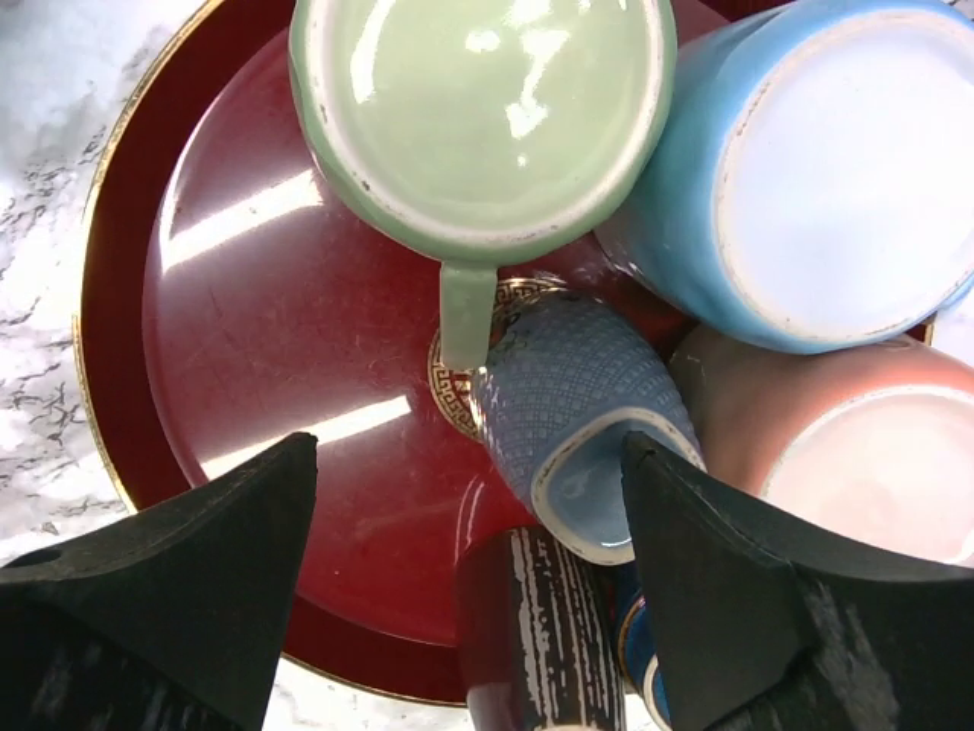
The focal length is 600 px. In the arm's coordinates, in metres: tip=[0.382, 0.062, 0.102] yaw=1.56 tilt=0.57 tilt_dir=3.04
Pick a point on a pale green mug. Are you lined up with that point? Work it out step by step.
Pale green mug: at (484, 130)
Spot straight below the gripper: (464, 382)
Gap right in the image ≈ 0.005 m
Gap up in the image ≈ 0.073 m
Image right, in the arm's axes = (cos(yaw), sin(yaw)) = (cos(1.56), sin(1.56)) = (0.011, 1.000)
Image up, in the arm's axes = (-sin(yaw), cos(yaw)) = (-1.000, 0.011)
Move = gap right × image right + gap up × image up = 0.005 × (0.011, 1.000) + 0.073 × (-1.000, 0.011) = (-0.073, 0.006) m
Target = tip + move = (0.382, 0.062) + (-0.073, 0.006) = (0.309, 0.068) m
Distance to move = √((-0.073)² + 0.006²) = 0.073 m
Lined up (within 0.02 m)? 0.073 ≥ 0.02, so no
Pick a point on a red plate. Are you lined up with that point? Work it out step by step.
Red plate: at (285, 320)
Spot straight below the gripper: (464, 382)
Gap right in the image ≈ -0.065 m
Gap up in the image ≈ 0.015 m
Image right, in the arm's axes = (cos(yaw), sin(yaw)) = (cos(1.56), sin(1.56)) = (0.011, 1.000)
Image up, in the arm's axes = (-sin(yaw), cos(yaw)) = (-1.000, 0.011)
Move = gap right × image right + gap up × image up = -0.065 × (0.011, 1.000) + 0.015 × (-1.000, 0.011) = (-0.016, -0.065) m
Target = tip + move = (0.382, 0.062) + (-0.016, -0.065) = (0.366, -0.003) m
Distance to move = √((-0.016)² + (-0.065)²) = 0.067 m
Lined up (within 0.02 m)? 0.067 ≥ 0.02, so no
